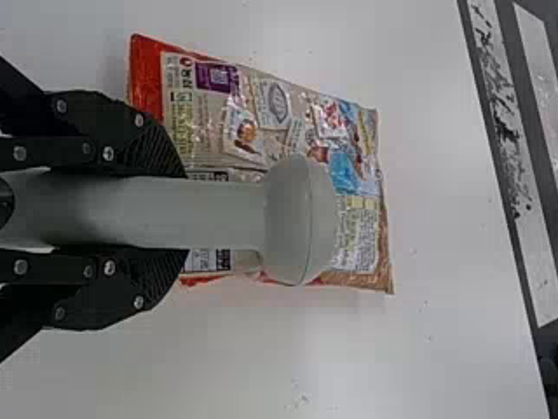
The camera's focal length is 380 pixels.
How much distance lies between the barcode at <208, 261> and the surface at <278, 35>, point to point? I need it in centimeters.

Approx. 22.7 cm

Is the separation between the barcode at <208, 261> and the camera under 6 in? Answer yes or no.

No

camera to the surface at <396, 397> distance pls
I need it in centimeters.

Approx. 33.9 cm

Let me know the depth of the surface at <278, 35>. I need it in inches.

Approx. 13.8 in

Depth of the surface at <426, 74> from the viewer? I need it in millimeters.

Approx. 472 mm

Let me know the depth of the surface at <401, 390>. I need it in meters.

Approx. 0.343 m

